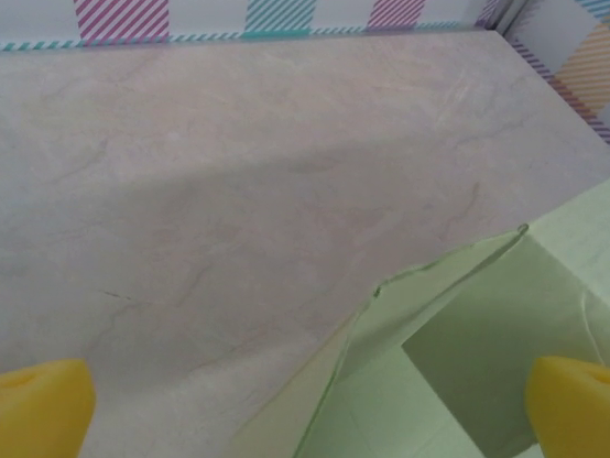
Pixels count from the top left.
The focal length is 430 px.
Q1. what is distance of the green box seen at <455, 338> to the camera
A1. 10.7 centimetres

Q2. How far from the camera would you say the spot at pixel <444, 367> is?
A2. 10.9 centimetres

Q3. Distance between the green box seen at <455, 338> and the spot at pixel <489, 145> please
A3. 42.4 centimetres

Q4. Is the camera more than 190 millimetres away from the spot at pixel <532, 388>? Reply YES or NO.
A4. NO

